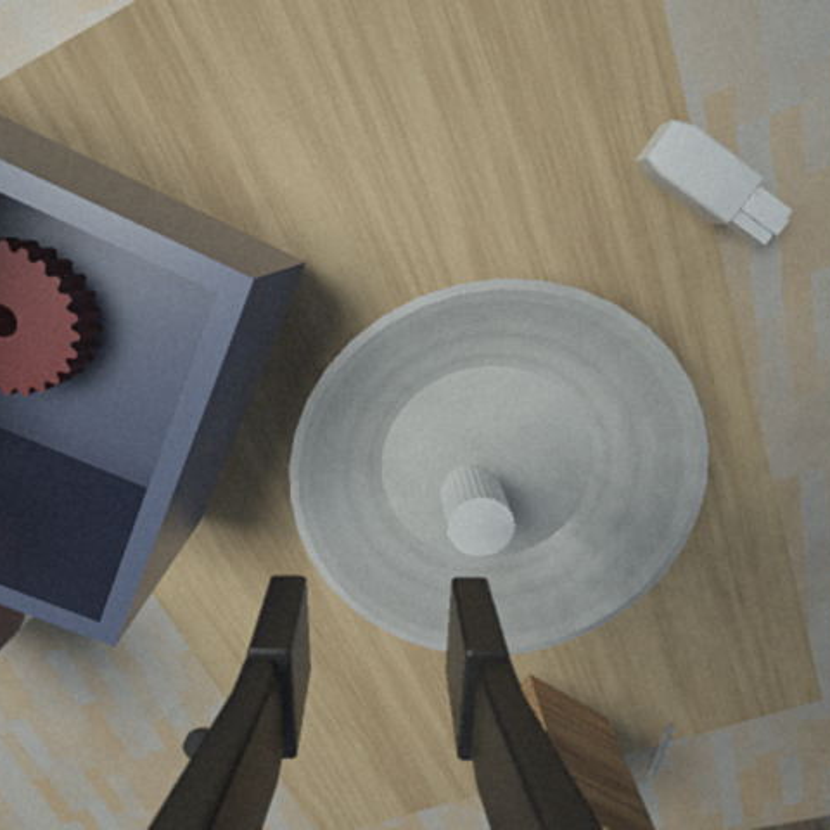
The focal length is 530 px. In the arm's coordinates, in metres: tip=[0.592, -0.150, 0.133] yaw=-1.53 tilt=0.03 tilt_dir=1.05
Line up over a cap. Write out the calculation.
Cap: at (476, 510)
Where the gripper would land: (387, 446)
Offset right in the picture: about 0.030 m
Offset up in the picture: about -0.011 m
Picture right, in the arm's axes = (cos(yaw), sin(yaw)) = (cos(-1.53), sin(-1.53)) = (0.041, -0.999)
Picture up, in the arm's axes = (-sin(yaw), cos(yaw)) = (0.999, 0.041)
Move = offset right * picture right + offset up * picture up = 0.030 * (0.041, -0.999) + (-0.011) * (0.999, 0.041) = (-0.010, -0.030) m
Target = tip + move = (0.592, -0.150) + (-0.010, -0.030) = (0.582, -0.180) m
Length of the move = sqrt((-0.010)^2 + (-0.030)^2) = 0.032 m
Lined up already (within 0.02 m)? 0.032 >= 0.02, so no
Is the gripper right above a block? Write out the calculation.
Block: at (590, 756)
Where the gripper would land: (387, 446)
Offset right in the picture: about 0.082 m
Offset up in the picture: about -0.120 m
Picture right, in the arm's axes = (cos(yaw), sin(yaw)) = (cos(-1.53), sin(-1.53)) = (0.041, -0.999)
Picture up, in the arm's axes = (-sin(yaw), cos(yaw)) = (0.999, 0.041)
Move = offset right * picture right + offset up * picture up = 0.082 * (0.041, -0.999) + (-0.120) * (0.999, 0.041) = (-0.117, -0.087) m
Target = tip + move = (0.592, -0.150) + (-0.117, -0.087) = (0.475, -0.237) m
Length of the move = sqrt((-0.117)^2 + (-0.087)^2) = 0.146 m
Lined up (within 0.02 m)? 0.146 >= 0.02, so no
